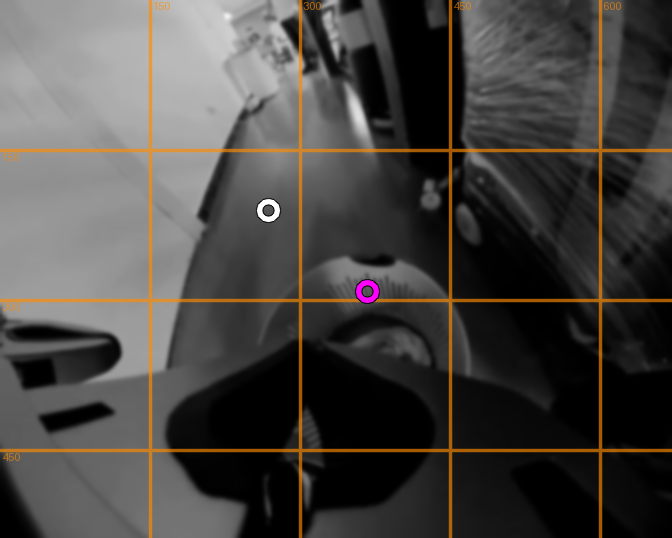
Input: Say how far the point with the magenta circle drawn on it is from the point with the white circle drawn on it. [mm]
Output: About 752 mm.
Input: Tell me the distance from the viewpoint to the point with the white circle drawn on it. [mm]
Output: About 1033 mm.
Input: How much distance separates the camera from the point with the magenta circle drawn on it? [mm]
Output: About 500 mm.
